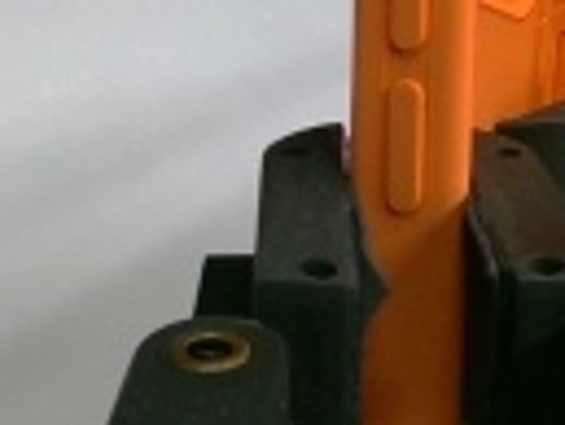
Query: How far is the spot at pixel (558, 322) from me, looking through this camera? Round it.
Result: 3 inches
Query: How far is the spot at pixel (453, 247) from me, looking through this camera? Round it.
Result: 4 inches
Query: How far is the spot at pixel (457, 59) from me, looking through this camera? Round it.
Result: 4 inches
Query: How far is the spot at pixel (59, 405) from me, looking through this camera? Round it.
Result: 10 inches
